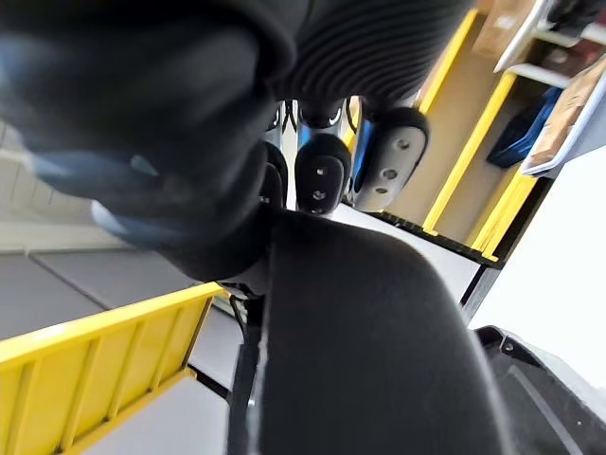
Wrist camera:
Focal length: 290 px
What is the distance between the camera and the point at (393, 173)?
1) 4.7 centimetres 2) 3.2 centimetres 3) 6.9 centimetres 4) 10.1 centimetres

4)

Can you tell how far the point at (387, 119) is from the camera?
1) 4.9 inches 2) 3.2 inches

2)

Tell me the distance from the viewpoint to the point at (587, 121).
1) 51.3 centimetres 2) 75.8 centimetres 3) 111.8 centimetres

3)

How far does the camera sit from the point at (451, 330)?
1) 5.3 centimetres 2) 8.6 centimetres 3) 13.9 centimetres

1)

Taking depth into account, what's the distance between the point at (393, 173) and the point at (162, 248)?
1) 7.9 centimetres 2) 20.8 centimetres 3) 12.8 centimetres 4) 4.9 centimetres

1)

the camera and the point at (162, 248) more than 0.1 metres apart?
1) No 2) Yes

1)

